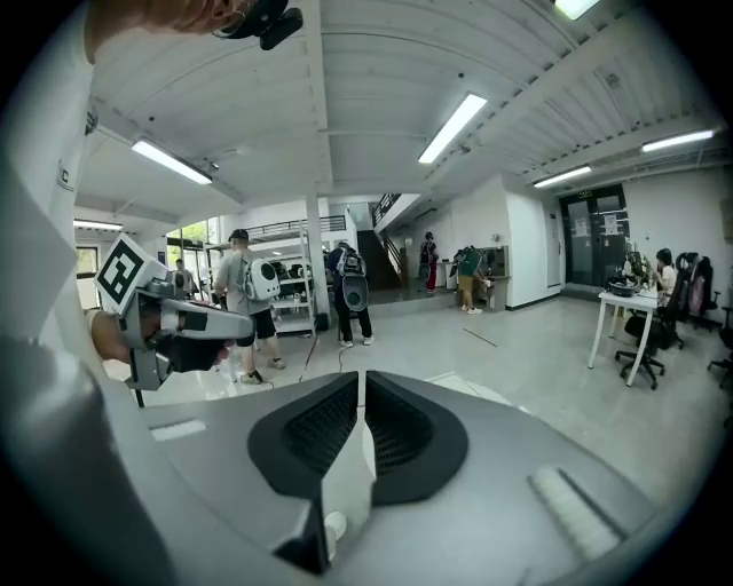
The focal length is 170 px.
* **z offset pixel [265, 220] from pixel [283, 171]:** 1.45m
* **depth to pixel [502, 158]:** 2.14m
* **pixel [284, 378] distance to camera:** 1.88m
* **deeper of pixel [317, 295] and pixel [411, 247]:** Pixel [411, 247]
